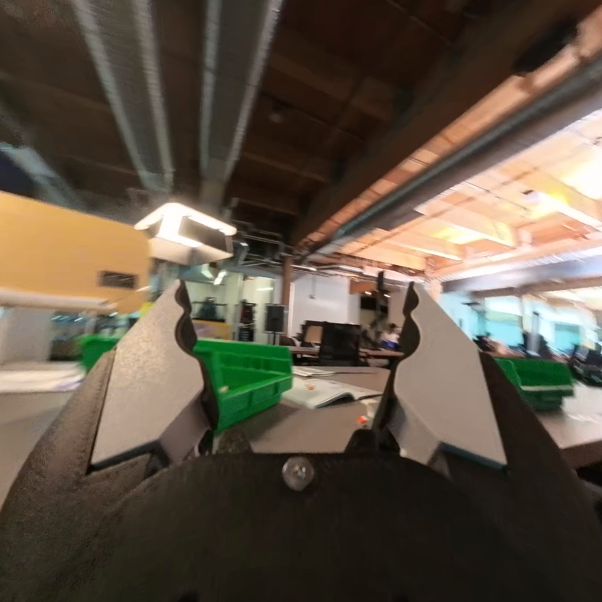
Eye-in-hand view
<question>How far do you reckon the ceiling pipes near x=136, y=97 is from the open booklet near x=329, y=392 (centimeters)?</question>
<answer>295.4 cm</answer>
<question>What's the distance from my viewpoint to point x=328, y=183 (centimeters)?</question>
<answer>418.1 cm</answer>
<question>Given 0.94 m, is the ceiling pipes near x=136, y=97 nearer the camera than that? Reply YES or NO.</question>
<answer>NO</answer>
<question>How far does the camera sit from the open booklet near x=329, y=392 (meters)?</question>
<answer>0.509 m</answer>
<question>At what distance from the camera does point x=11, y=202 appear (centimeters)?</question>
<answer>51.6 cm</answer>
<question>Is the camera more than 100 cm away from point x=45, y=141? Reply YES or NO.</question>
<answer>YES</answer>
